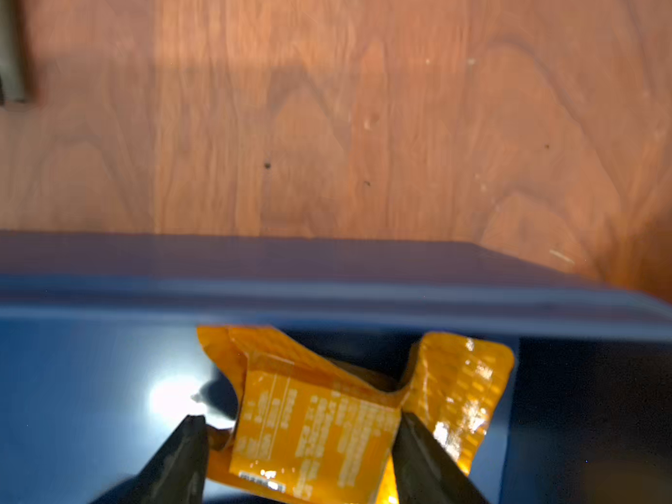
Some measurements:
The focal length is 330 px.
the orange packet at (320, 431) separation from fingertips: 1.9 cm
